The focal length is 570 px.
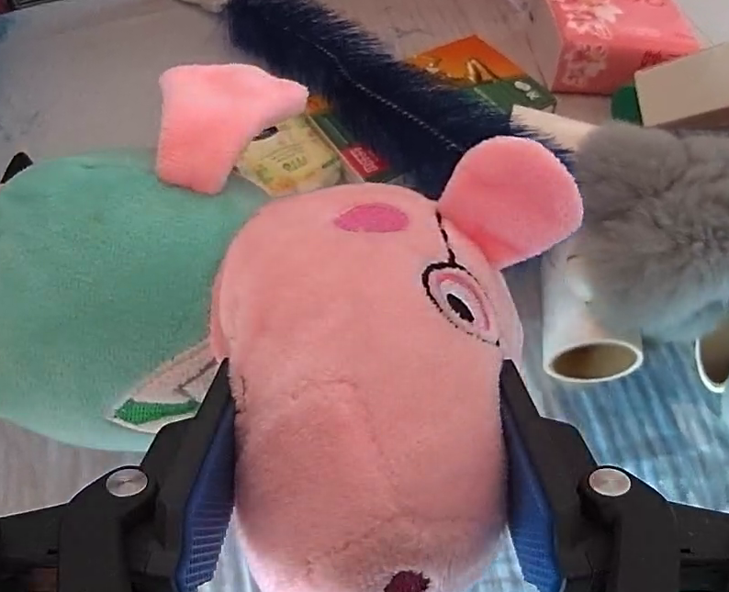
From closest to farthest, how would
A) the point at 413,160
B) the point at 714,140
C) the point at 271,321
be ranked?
1. the point at 271,321
2. the point at 714,140
3. the point at 413,160

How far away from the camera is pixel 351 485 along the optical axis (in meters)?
0.084

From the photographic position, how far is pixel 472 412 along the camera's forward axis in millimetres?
97

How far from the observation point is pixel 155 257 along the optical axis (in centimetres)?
12.6

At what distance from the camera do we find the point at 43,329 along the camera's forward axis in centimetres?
11.9

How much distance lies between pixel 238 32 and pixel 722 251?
35.2 centimetres

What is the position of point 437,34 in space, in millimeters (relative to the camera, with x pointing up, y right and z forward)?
(202, 57, 403)

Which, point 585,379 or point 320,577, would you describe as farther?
point 585,379

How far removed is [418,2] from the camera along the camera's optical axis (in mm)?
428

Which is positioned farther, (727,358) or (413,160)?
(413,160)

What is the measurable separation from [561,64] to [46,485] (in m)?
0.394

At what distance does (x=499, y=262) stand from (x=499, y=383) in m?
0.045

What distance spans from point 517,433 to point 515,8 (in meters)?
0.434

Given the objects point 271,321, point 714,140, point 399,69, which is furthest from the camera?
point 399,69

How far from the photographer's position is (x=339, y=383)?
9.4 centimetres

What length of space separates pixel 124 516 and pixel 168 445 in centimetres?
1.8

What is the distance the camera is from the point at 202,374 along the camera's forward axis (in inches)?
4.91

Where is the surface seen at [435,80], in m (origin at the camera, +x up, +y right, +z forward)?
(0.126, 0.042, 0.312)

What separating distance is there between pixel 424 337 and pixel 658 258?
0.135 metres

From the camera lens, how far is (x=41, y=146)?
13.65 inches

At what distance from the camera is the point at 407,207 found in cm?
13.5

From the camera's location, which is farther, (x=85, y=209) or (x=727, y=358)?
(x=727, y=358)

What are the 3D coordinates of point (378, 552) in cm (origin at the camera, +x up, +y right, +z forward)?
(-3.9, 0.2, 7.9)
